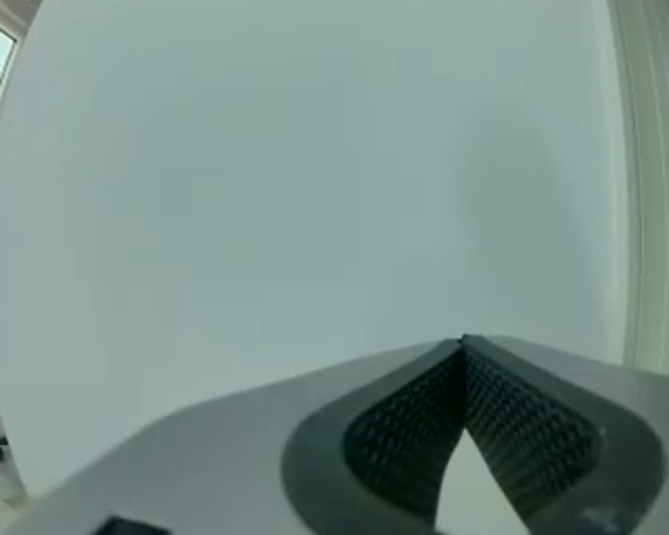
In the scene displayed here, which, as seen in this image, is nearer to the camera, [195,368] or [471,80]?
[471,80]

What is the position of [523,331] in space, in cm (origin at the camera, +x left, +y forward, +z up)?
(-35.5, 55.7, -14.5)

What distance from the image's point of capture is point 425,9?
48.7cm

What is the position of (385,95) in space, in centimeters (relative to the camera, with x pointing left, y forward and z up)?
(-7.6, 51.7, 31.0)

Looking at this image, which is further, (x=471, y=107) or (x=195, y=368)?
(x=195, y=368)

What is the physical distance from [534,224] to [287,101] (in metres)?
0.53

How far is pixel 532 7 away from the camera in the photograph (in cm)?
46.2

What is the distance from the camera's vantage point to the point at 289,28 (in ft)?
1.69

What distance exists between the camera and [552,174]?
51.3 centimetres

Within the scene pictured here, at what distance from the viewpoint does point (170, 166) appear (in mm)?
558

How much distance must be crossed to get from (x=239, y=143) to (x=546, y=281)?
2.087 ft

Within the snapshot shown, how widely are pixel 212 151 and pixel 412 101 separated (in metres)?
0.37

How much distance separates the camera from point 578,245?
1.738ft

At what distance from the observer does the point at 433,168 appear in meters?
0.53

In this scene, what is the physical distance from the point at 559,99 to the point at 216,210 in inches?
28.51

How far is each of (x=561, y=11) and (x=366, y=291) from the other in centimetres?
80.7

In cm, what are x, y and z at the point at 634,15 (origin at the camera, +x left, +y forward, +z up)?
(-84.8, 44.2, 74.0)

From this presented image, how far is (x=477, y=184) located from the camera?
52.5 centimetres

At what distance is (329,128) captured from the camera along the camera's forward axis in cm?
53.1

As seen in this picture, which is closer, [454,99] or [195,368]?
[454,99]

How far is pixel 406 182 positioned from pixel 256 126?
11.14 inches
